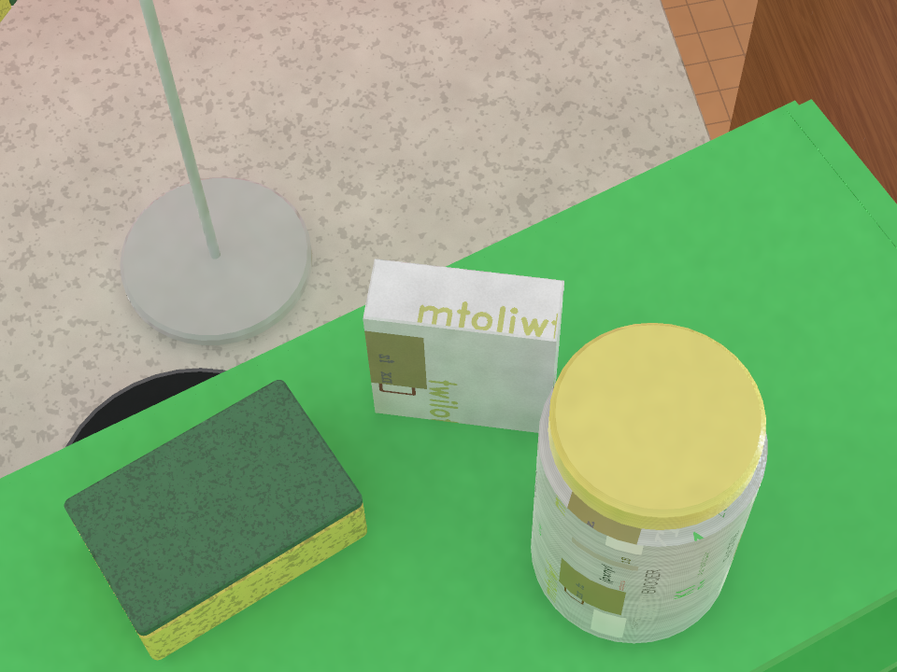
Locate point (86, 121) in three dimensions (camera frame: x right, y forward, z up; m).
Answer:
(-0.306, 1.398, 0.181)

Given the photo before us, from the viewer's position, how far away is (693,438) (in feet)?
1.827

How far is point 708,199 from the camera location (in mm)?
757

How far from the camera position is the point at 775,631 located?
658 millimetres

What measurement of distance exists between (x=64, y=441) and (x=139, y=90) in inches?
13.03

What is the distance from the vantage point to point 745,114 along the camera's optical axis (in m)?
1.970

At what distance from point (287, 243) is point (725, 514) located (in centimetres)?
80.2

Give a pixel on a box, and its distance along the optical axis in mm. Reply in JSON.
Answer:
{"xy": [462, 343], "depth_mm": 641}

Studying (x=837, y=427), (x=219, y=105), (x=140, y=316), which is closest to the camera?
(x=837, y=427)

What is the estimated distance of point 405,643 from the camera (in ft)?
2.161

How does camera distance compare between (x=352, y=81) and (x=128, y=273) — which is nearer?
(x=128, y=273)

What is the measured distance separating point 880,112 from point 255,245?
0.613 metres

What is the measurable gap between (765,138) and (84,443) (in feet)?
1.114

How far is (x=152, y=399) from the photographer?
1.210 m

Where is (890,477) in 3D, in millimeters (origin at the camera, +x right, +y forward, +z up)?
(184, 689, -59)

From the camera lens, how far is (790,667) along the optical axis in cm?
81.6

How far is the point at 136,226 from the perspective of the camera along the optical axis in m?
1.331

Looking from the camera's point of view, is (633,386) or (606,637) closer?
(633,386)
